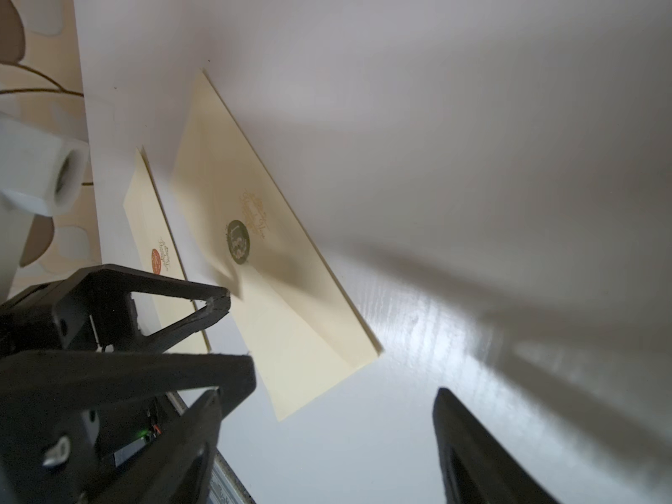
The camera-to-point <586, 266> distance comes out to 0.088m.
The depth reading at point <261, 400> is 0.213m.
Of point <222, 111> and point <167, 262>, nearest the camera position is point <222, 111>.
